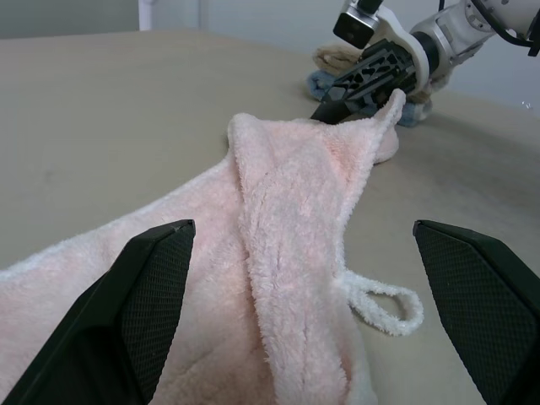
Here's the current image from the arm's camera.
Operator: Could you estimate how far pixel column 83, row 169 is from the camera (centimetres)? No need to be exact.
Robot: Approx. 24 cm.
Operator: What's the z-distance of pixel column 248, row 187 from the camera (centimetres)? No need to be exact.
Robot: Approx. 19 cm.
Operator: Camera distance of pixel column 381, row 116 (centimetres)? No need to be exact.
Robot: Approx. 27 cm.
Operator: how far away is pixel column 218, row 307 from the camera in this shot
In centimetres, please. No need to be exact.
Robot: Approx. 15 cm.
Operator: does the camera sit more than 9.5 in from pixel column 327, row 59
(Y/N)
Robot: Y.
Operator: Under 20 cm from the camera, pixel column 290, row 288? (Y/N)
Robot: Y.
